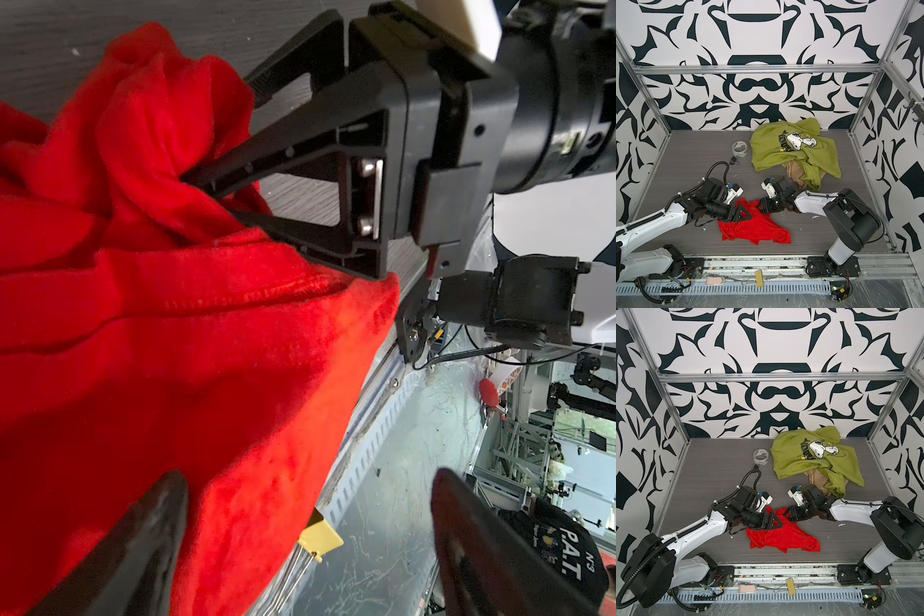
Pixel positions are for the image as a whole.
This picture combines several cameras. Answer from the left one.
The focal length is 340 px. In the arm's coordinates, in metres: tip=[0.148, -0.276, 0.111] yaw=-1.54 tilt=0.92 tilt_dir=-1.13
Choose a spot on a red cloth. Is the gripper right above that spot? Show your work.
Red cloth: at (13, 319)
Going straight down, the gripper lands at: (127, 392)
Error right in the picture ≈ -0.042 m
Error up in the picture ≈ 0.041 m
Picture right, in the arm's axes = (cos(yaw), sin(yaw)) = (cos(-1.54), sin(-1.54)) = (0.031, -1.000)
Picture up, in the arm's axes = (-sin(yaw), cos(yaw)) = (1.000, 0.031)
Move = error right * picture right + error up * picture up = -0.042 * (0.031, -1.000) + 0.041 * (1.000, 0.031) = (0.040, 0.043) m
Goal = tip + move = (0.148, -0.276) + (0.040, 0.043) = (0.188, -0.233) m
Length of the move = sqrt(0.040^2 + 0.043^2) = 0.059 m
Lined up (within 0.02 m)? 0.059 >= 0.02, so no
